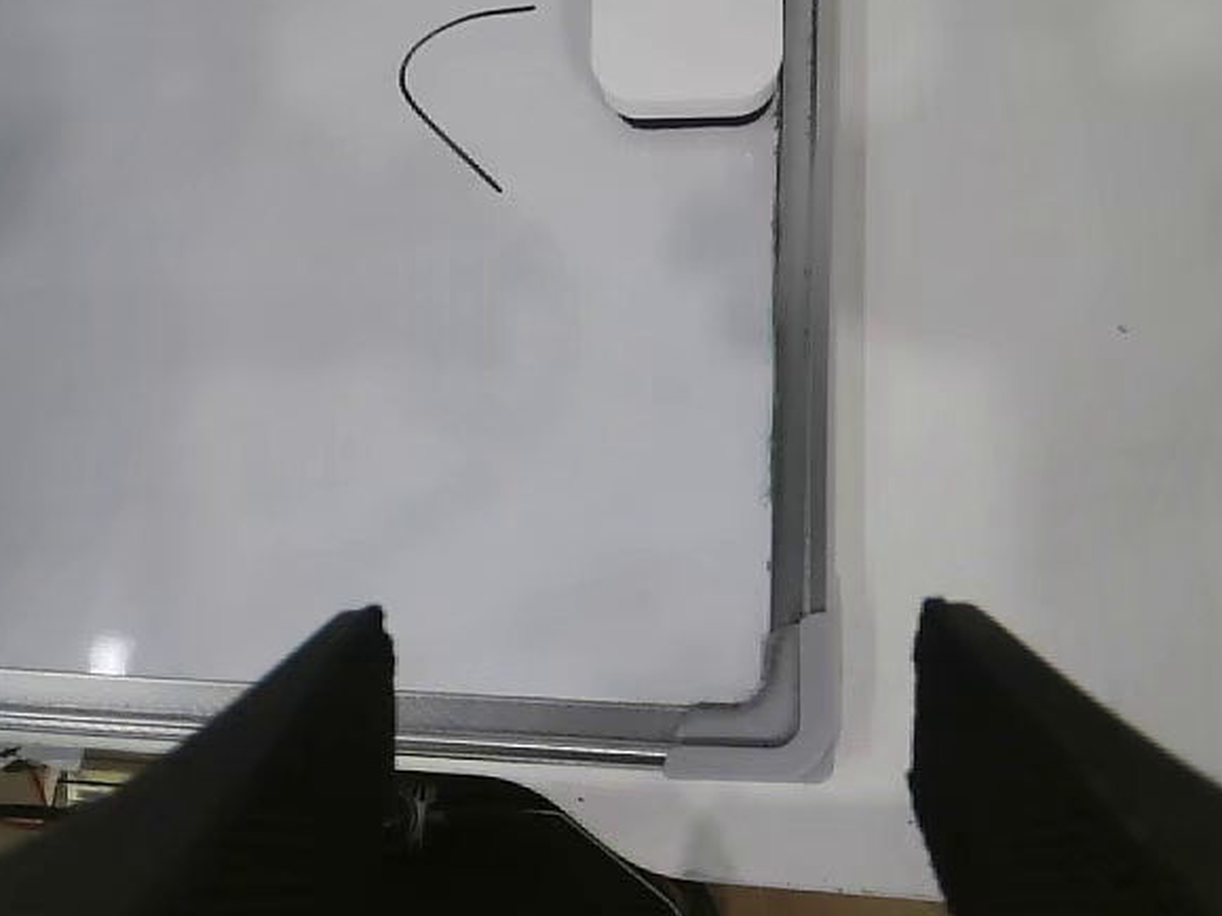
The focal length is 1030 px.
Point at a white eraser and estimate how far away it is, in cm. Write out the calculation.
Position in the image: (691, 55)
Edge pixels: (592, 54), (781, 54)
Apparent size = 781 − 592 = 189 px
True size ≈ 6.0 cm
Distance from the camera = focal length × true size / apparent size = 1030 × 6.0 / 189 = 32.7 cm
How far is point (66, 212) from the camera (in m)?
0.362
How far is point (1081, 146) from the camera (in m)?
0.340
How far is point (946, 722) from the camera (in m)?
0.110
